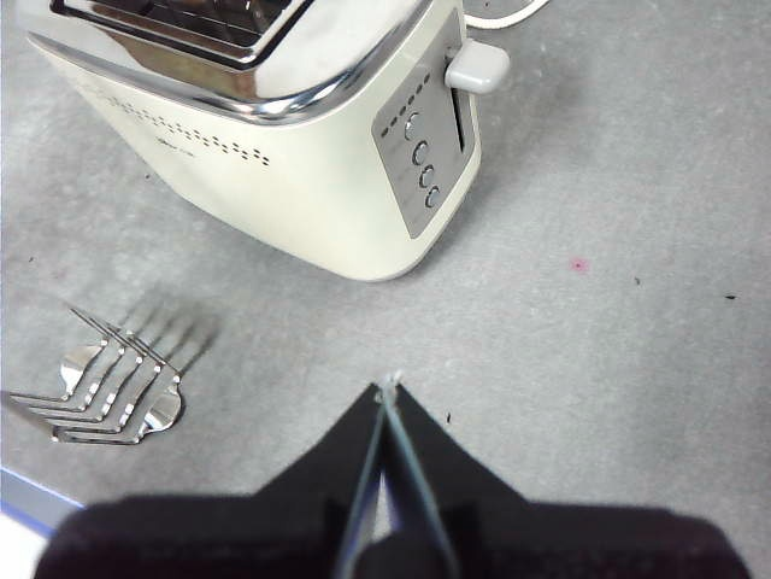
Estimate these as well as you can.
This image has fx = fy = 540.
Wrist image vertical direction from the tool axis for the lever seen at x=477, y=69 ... Up.
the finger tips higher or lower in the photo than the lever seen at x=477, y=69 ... Lower.
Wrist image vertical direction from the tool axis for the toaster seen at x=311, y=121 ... Up.
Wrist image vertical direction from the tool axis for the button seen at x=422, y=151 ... Up.
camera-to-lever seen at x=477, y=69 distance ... 280 mm.
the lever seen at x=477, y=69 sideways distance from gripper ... Right: 43 mm.
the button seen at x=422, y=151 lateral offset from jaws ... Right: 15 mm.
